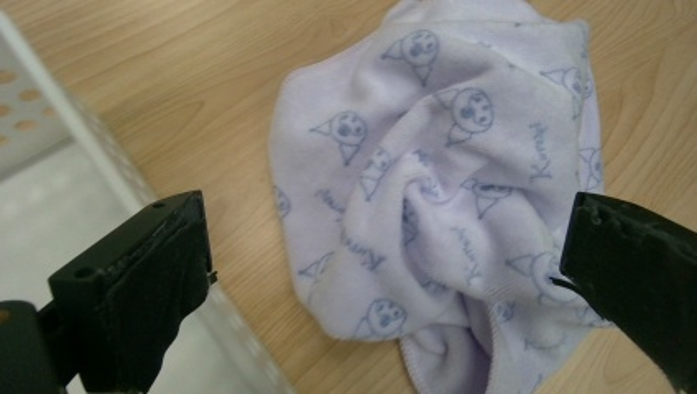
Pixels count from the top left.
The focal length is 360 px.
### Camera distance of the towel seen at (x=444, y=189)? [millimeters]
In this image, the depth of the towel seen at (x=444, y=189) is roughly 175 mm.

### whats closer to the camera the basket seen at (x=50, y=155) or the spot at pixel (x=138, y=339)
Of the basket seen at (x=50, y=155) and the spot at pixel (x=138, y=339), nearest the camera position is the spot at pixel (x=138, y=339).

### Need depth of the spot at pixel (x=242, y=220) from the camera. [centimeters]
The spot at pixel (x=242, y=220) lies at roughly 21.0 cm from the camera.

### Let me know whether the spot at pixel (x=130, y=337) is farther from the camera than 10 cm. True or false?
false

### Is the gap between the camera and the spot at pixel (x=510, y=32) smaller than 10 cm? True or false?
false

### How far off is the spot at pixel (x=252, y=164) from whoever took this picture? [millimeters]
The spot at pixel (x=252, y=164) lies at roughly 218 mm from the camera.

